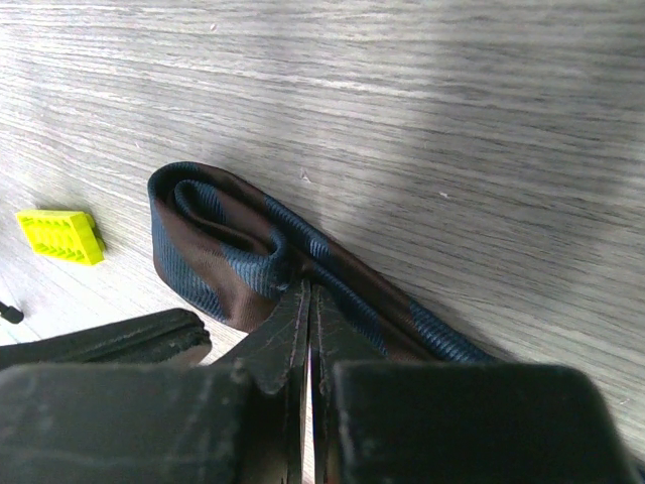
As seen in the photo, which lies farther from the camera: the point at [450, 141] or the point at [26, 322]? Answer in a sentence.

Looking at the point at [450, 141] and the point at [26, 322], the one further back is the point at [26, 322].

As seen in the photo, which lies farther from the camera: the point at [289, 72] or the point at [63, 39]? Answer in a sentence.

Looking at the point at [289, 72] and the point at [63, 39], the one further back is the point at [63, 39].

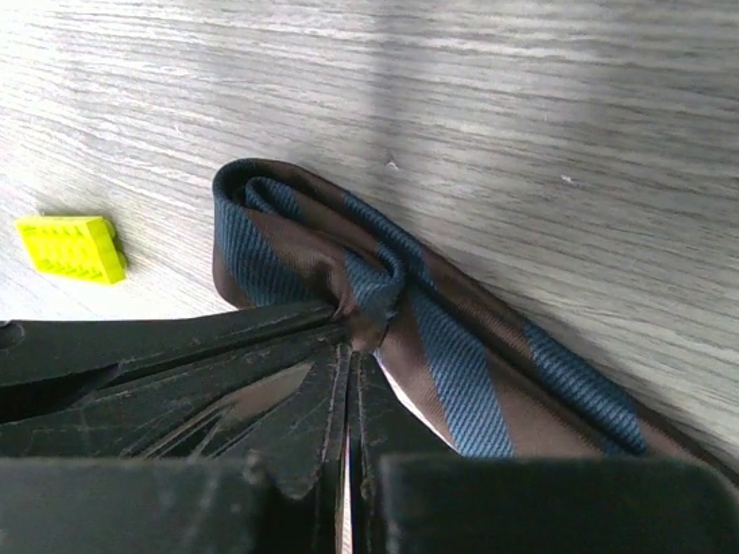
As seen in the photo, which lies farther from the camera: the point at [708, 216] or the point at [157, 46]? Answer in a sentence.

Looking at the point at [708, 216] and the point at [157, 46], the one further back is the point at [157, 46].

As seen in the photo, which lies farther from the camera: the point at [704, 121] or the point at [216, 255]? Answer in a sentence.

Looking at the point at [704, 121] and the point at [216, 255], the one further back is the point at [216, 255].

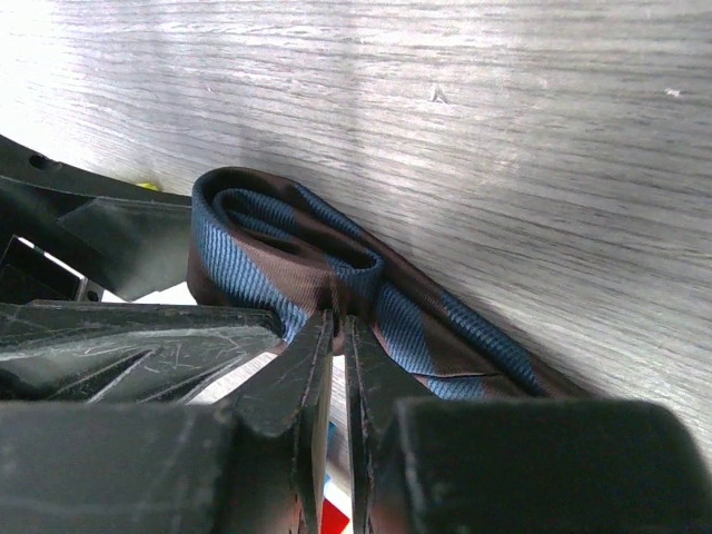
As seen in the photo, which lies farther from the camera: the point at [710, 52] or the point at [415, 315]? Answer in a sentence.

Looking at the point at [710, 52] and the point at [415, 315], the one further back is the point at [415, 315].

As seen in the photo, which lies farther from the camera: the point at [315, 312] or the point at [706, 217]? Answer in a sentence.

Looking at the point at [315, 312] and the point at [706, 217], the one further back is the point at [315, 312].

